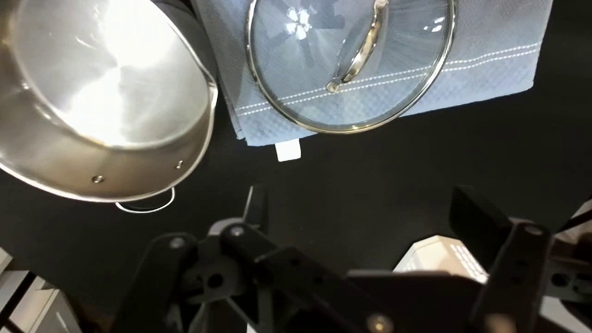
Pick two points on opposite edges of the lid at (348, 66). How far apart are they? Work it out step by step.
Physical size ≈ 24.5 cm
Edges: (250, 66), (441, 66)
Size in pixels = 441 − 250 = 191 px
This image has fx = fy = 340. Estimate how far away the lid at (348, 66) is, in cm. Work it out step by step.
Depth = focal length × physical size / size in pixels = 340 × 24.5 / 191 = 43.6 cm
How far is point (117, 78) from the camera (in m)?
0.430
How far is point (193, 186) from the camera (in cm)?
53.4
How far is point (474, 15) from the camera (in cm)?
41.3
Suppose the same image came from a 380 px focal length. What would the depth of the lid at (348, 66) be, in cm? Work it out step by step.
Depth = focal length × physical size / size in pixels = 380 × 24.5 / 191 = 48.7 cm
